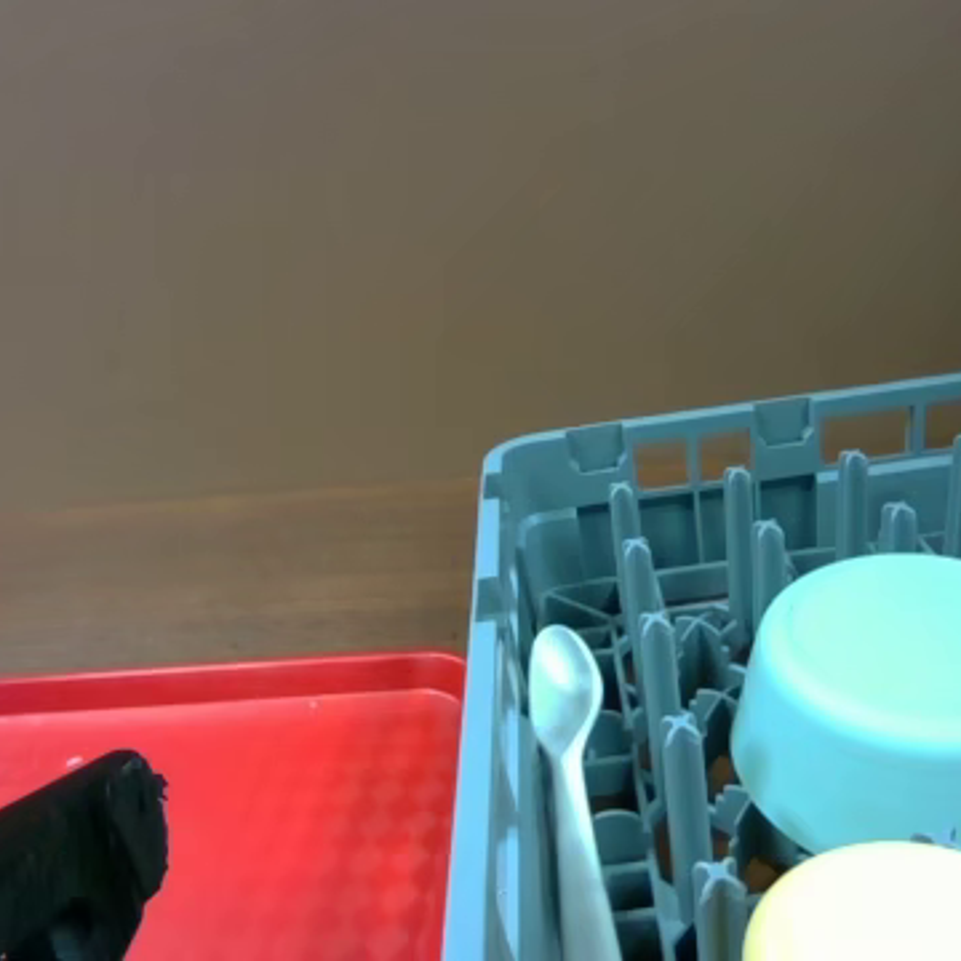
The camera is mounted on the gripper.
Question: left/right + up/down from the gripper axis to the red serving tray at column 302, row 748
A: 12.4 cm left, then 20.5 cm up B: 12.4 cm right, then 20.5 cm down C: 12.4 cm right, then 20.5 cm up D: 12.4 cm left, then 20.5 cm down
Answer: D

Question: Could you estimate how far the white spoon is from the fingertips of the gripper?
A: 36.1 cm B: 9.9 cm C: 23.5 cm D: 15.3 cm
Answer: C

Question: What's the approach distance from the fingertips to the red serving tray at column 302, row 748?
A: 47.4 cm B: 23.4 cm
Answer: B

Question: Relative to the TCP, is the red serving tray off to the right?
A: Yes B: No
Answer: B

